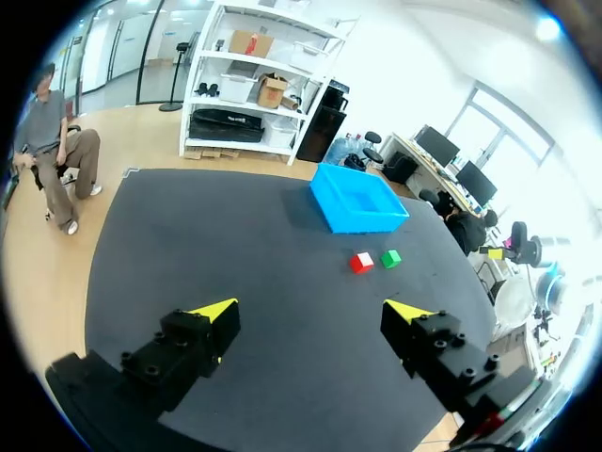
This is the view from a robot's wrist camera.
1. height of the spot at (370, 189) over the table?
It's 0.029m up.
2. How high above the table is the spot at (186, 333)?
It's 0.175m up.
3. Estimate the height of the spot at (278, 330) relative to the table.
Its height is 0.000m.
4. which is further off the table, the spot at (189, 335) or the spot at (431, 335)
It's the spot at (431, 335).
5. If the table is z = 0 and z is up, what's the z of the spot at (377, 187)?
It's 0.051m up.
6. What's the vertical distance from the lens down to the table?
The camera is at 0.261m.
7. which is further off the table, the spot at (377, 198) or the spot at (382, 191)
It's the spot at (382, 191).
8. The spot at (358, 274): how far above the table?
It's 0.000m up.
